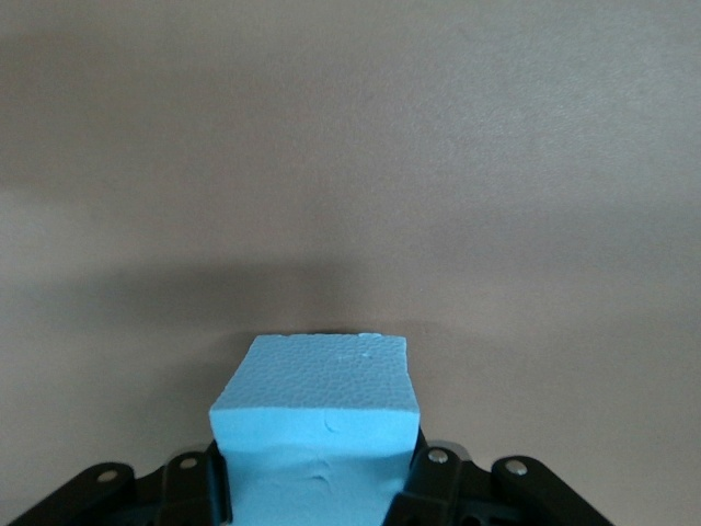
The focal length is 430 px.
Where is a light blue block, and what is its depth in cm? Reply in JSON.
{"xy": [314, 416], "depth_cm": 11.4}
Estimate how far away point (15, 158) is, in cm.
19.6
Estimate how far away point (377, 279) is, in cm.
19.9
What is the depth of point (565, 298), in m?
0.198
